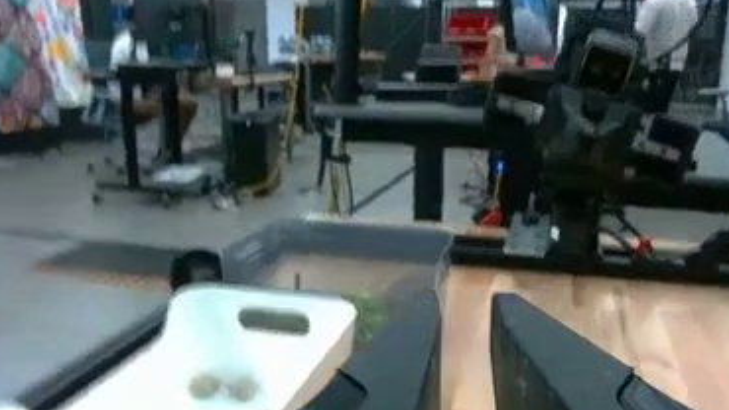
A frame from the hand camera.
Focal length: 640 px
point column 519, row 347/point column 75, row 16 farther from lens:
point column 75, row 16
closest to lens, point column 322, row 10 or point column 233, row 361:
point column 233, row 361
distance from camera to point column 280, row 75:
4.93 m
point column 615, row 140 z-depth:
0.54 m
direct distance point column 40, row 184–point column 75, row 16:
1.81 m
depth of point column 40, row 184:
5.20 m
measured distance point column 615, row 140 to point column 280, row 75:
4.57 m
